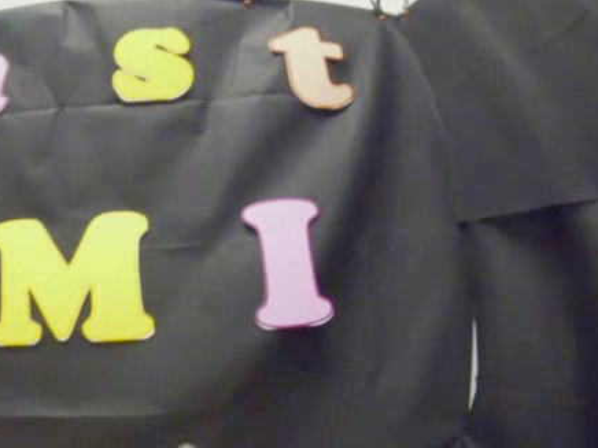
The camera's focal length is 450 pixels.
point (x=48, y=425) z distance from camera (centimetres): 71
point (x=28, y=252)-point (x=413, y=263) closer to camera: point (x=28, y=252)
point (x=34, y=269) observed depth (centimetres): 80
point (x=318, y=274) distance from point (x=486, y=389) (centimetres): 50
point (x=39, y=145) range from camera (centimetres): 86
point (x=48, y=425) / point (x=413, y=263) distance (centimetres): 92
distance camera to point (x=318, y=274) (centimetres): 96
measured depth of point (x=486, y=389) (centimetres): 90
